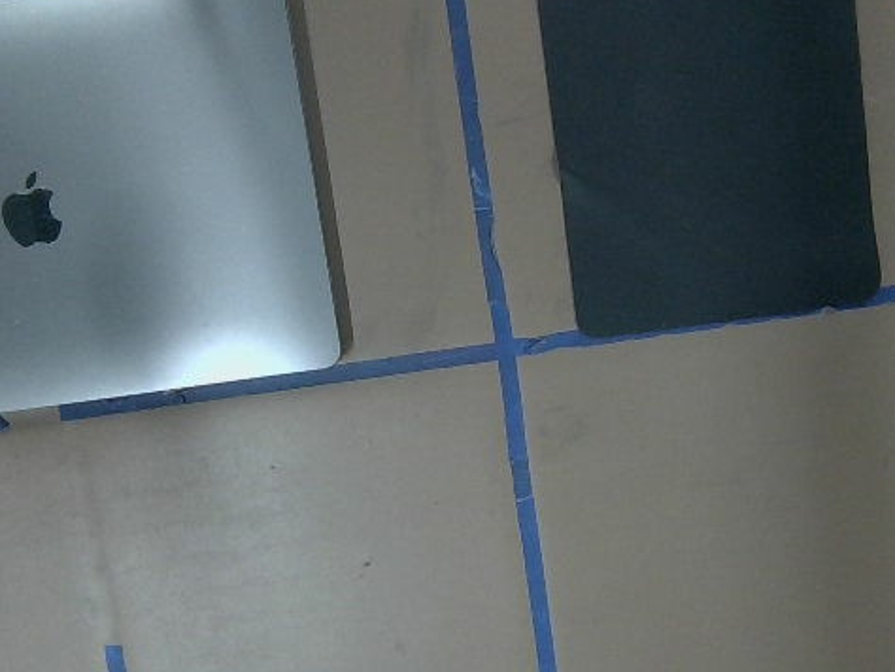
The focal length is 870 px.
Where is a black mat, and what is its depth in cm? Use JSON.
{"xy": [705, 129], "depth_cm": 46.2}
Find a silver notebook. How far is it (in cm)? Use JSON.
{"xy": [106, 195], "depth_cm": 46.3}
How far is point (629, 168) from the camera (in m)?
0.465
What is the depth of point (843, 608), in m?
0.499
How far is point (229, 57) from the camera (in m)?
0.455
